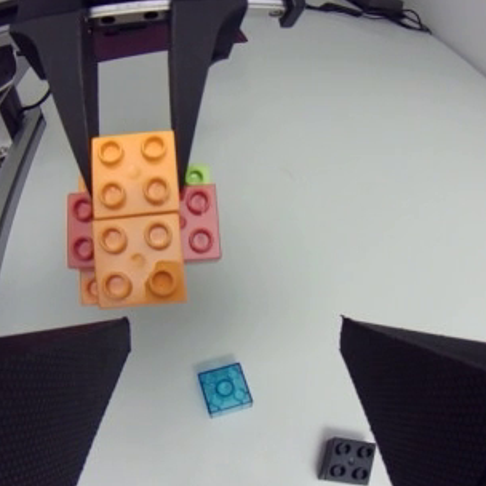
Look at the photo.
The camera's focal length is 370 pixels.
Prompt: i wonder if the orange brick near <138, 251> is wider than 5 cm
True or false?
Response: False

